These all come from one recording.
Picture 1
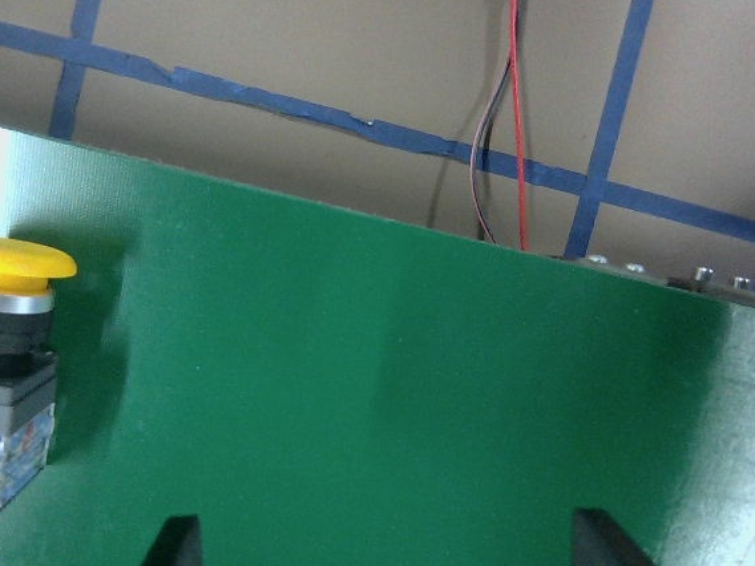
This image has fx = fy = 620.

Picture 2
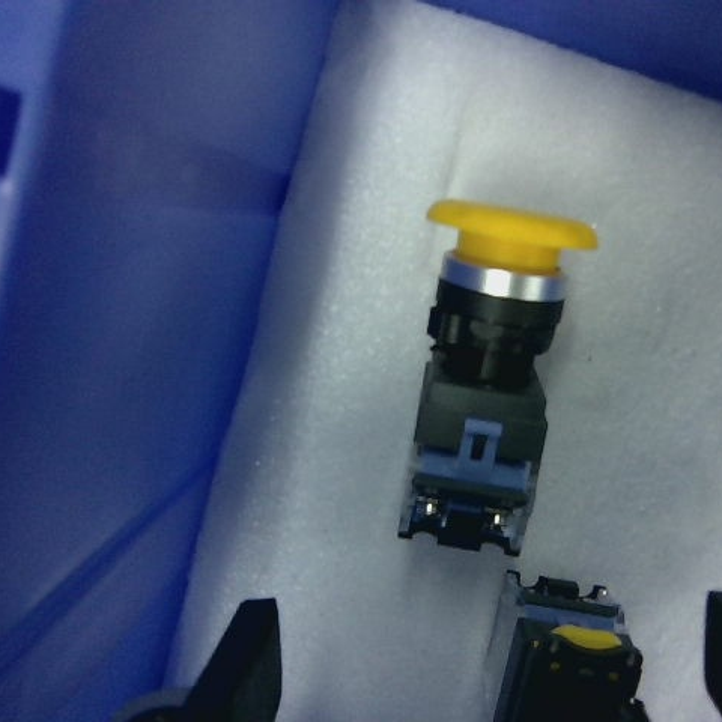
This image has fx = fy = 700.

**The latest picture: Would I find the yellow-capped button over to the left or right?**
right

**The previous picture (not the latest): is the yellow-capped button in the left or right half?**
left

